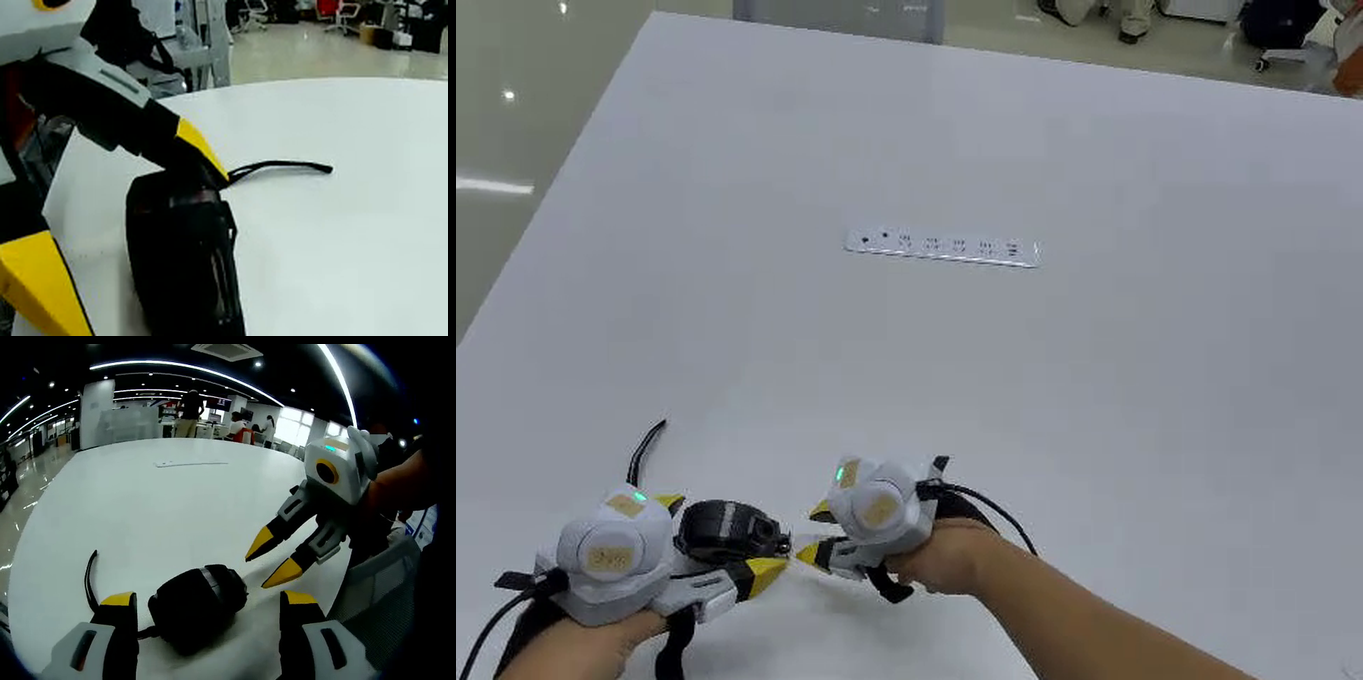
[request] How far away does the case at (x=186, y=270) sit from the point where this was shot?
(a) 13.4 cm
(b) 22.8 cm
[reply] a
[request] How much further from the lens than the surface at (x=7, y=7) is the surface at (x=440, y=270)?
(a) 14.5 cm
(b) 9.0 cm
[reply] b
[request] The surface at (x=363, y=82) is further than the surface at (x=101, y=213) by how much?
(a) 42.7 cm
(b) 24.2 cm
(c) 13.7 cm
[reply] b
[request] Would the surface at (x=57, y=265) be farther from the viewpoint than the surface at (x=109, y=210)?
(a) No
(b) Yes
[reply] a
[request] How far apart, point to point, are the case at (x=186, y=270) and the surface at (x=440, y=270)?
(a) 17.9 cm
(b) 8.7 cm
(c) 36.8 cm
(d) 75.6 cm
[reply] a
[request] Need depth of the surface at (x=7, y=152) from the camera.
(a) 4.9 cm
(b) 10.6 cm
[reply] b
[request] Between the surface at (x=7, y=7) and the surface at (x=109, y=210), what's the distance?
(a) 11.6 cm
(b) 20.4 cm
[reply] b
[request] what is distance between the surface at (x=57, y=265) and the surface at (x=7, y=152)
(a) 5.0 cm
(b) 8.7 cm
(c) 15.4 cm
[reply] a
